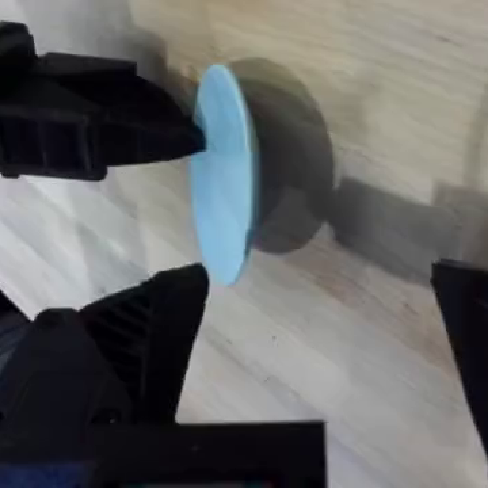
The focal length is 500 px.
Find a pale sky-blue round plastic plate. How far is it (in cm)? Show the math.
Position in the image: (224, 167)
Opposite edges: (224, 67), (224, 283)
Apparent size = 283 - 67 = 216 px
Physical size ~ 10.7 cm
Distance = focal length * physical size / apparent size = 500 * 10.7 / 216 = 24.8 cm
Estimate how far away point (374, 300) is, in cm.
26.5
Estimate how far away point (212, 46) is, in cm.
27.3
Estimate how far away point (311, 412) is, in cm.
33.4
